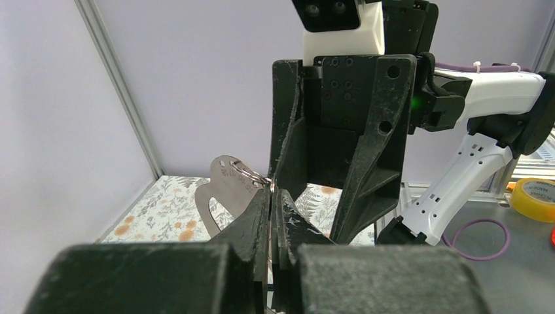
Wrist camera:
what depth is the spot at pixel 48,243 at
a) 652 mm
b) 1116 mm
a)
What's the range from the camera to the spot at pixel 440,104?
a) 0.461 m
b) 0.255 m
b)
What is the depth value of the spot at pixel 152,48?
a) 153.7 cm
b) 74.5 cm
b)
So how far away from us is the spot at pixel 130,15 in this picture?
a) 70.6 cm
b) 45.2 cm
a)
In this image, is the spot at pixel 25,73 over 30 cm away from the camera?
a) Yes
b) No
a)
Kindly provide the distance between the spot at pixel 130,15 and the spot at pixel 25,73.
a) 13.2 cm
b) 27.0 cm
b)
